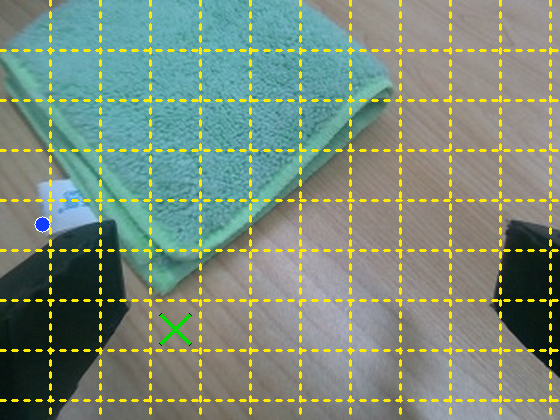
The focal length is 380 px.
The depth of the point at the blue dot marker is 14.2cm.
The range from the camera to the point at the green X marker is 12.6cm.
